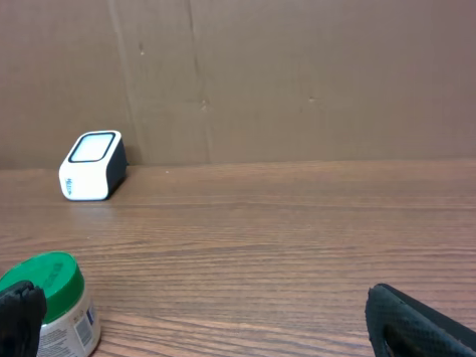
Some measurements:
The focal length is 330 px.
Moving straight along its axis, the tool tip reaches the level of the jar at (69, 332) after 115 millimeters.
To be aimed dead at the jar at (69, 332), I should move in my camera view down.
